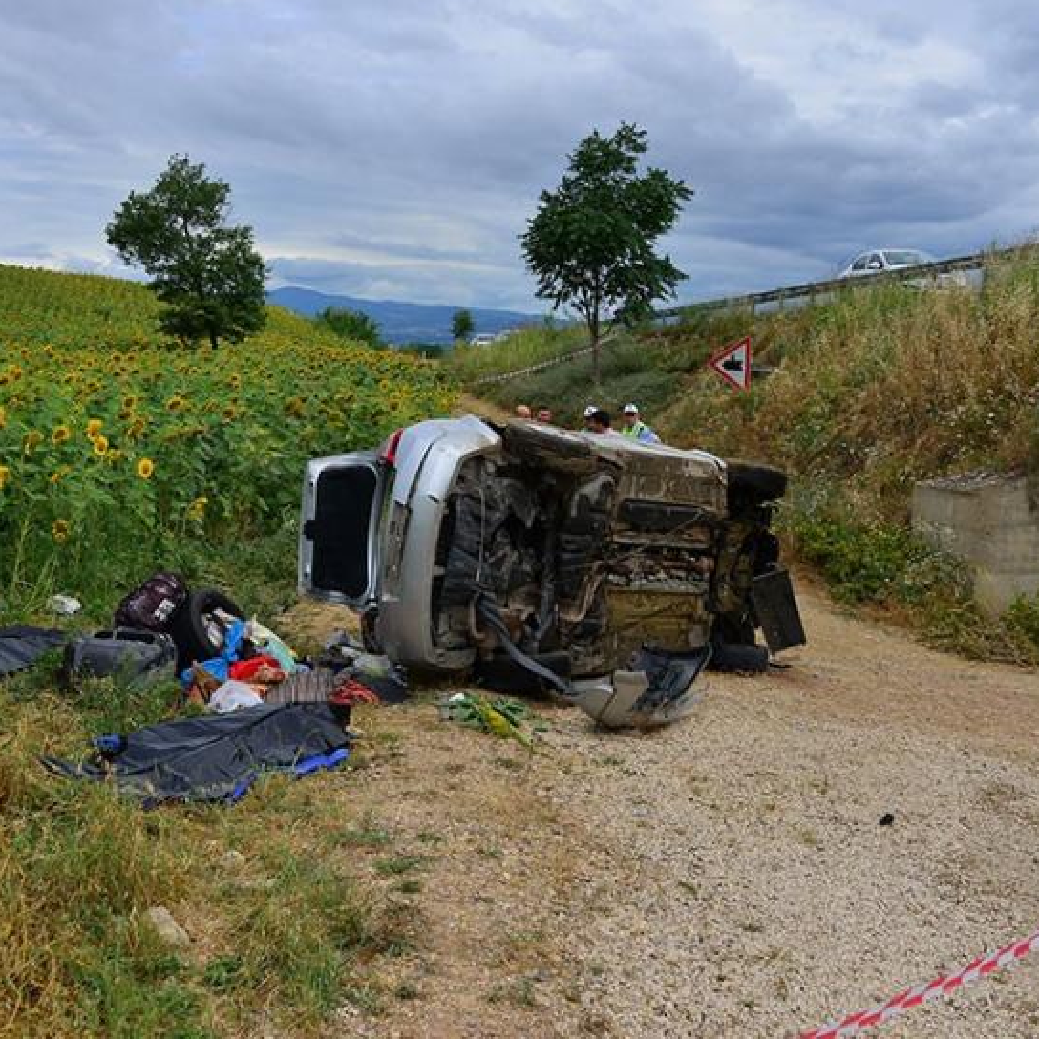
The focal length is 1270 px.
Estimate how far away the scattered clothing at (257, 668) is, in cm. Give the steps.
Edges: (230, 665), (286, 673)
Real size ≈ 32.0 cm
Size in the image = √((286 − 230)² + (673 − 665)²) = 57 px
Depth = focal length × real size ÷ size in the image = 1270 × 32.0 ÷ 57 = 713.0 cm
